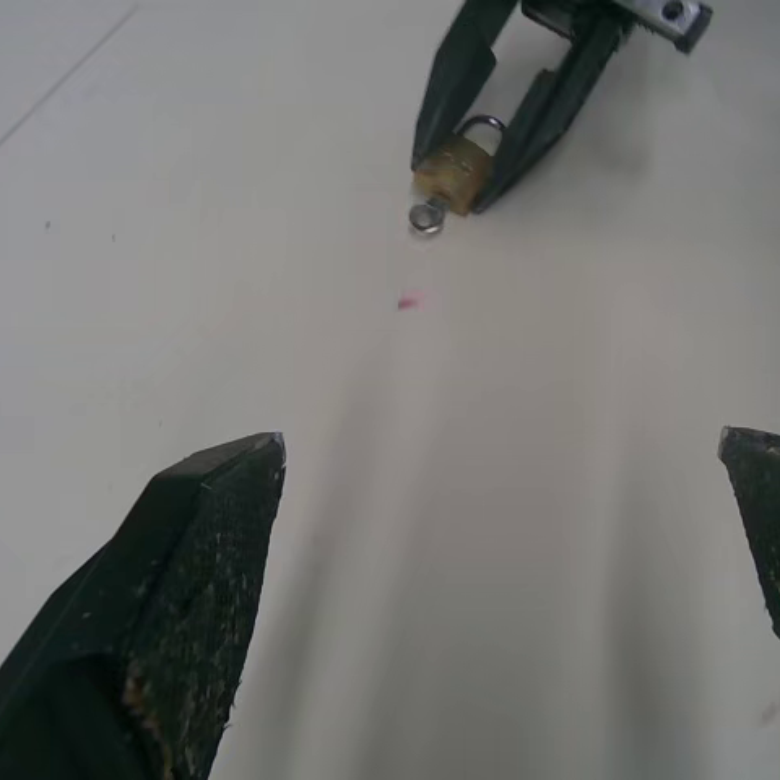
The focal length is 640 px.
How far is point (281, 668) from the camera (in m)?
0.153
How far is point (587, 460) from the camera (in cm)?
17.8
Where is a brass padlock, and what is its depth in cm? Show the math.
Location: (452, 174)
Opposite edges: (441, 148), (488, 175)
Span in pixels = √((488 - 441)² + (175 - 148)²) = 54 px
Real span ≈ 1.9 cm
Distance = focal length · real span / span in pixels = 640 · 1.9 / 54 = 22.5 cm
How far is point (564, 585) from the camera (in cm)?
16.1
